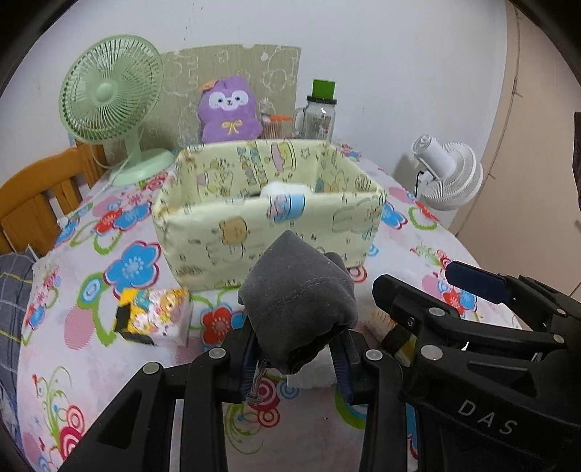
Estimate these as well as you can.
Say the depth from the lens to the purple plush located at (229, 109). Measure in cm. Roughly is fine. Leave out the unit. 40
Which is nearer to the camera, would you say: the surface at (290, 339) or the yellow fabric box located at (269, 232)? surface at (290, 339)
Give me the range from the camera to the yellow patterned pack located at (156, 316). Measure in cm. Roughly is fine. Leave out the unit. 16
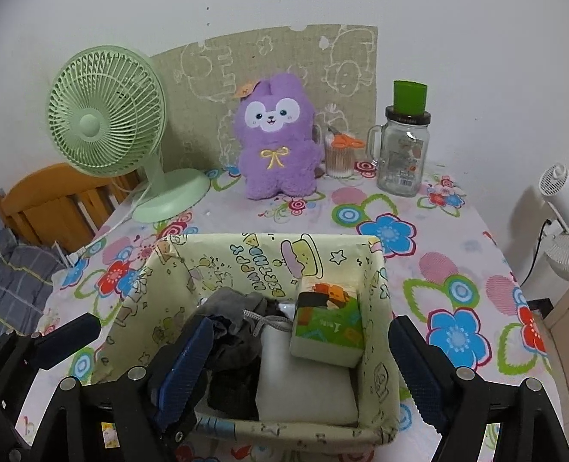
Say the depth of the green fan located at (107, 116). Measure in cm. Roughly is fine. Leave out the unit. 27
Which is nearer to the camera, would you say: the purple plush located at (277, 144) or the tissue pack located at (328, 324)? tissue pack
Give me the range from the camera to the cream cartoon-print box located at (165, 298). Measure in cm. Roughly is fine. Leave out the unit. 22
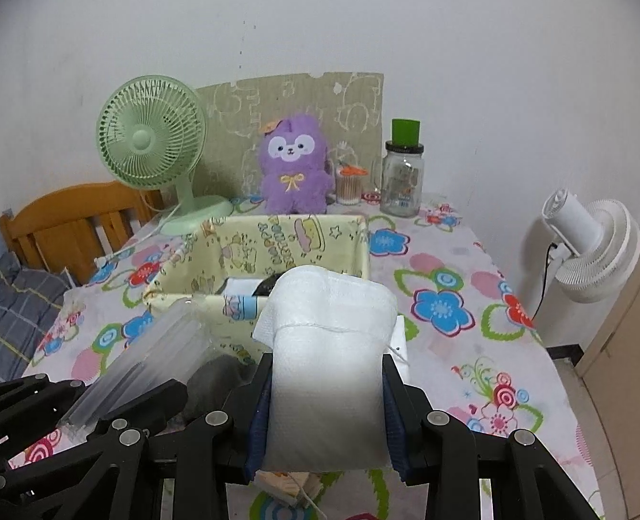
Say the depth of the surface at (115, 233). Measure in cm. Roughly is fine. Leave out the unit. 72
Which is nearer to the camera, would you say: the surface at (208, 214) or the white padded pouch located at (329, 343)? white padded pouch located at (329, 343)
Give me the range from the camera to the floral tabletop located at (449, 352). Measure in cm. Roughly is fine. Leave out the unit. 28
